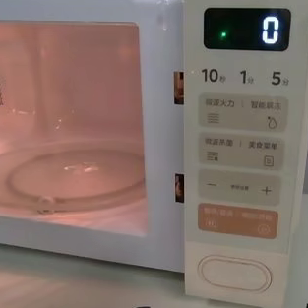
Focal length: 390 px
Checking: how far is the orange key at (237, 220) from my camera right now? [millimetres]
About 283mm.
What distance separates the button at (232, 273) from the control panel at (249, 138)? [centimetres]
About 10.8cm.
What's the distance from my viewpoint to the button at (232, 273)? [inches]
About 11.8in.
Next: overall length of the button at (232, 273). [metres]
About 0.057m.
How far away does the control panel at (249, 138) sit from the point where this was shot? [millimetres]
About 259mm.
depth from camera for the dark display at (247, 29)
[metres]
About 0.234m.
